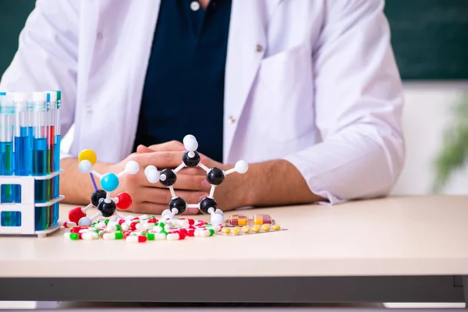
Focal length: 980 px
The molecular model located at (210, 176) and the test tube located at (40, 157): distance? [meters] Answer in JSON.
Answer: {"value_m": 0.19}
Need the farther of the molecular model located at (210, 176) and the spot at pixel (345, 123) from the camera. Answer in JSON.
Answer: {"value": "spot at pixel (345, 123)"}
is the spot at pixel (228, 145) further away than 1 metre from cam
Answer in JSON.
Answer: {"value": true}
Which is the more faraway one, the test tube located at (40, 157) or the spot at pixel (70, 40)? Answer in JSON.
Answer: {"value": "spot at pixel (70, 40)"}
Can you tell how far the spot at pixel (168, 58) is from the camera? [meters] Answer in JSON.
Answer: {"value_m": 1.57}
